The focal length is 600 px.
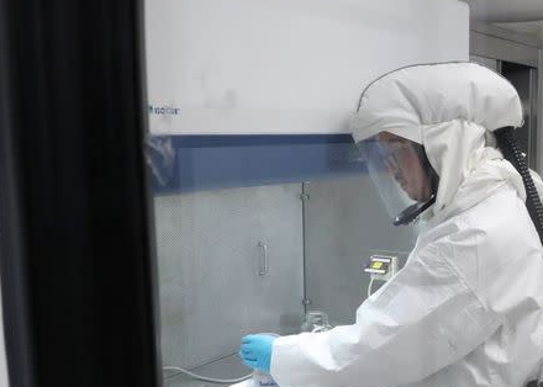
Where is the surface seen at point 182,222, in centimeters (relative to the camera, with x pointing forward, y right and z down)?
(163, -25, 8)

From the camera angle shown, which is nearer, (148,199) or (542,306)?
(148,199)

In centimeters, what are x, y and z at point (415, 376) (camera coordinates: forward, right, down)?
(118, 27, 35)

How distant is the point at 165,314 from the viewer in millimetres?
1635

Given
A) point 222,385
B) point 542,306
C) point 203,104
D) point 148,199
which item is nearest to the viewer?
point 148,199

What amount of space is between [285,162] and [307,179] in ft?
0.38

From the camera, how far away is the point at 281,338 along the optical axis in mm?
1361

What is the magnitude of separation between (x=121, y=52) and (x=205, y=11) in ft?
2.22

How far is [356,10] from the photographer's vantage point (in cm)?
121

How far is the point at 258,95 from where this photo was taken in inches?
40.7

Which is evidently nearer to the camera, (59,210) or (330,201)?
(59,210)

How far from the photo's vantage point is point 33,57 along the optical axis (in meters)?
0.27

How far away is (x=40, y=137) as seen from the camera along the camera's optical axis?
0.89 feet

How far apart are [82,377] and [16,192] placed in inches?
4.0

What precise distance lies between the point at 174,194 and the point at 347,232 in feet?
2.27

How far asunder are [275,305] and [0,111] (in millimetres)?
1681

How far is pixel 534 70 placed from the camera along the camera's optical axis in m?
1.55

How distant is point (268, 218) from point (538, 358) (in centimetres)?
86

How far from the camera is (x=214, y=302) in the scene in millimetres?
1728

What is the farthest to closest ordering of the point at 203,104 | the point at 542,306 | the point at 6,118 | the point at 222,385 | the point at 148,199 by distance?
1. the point at 222,385
2. the point at 542,306
3. the point at 203,104
4. the point at 148,199
5. the point at 6,118

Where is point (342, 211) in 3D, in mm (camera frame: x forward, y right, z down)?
(1799, 205, 53)

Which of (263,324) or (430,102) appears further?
(263,324)

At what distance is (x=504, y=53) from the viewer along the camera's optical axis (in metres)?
1.61
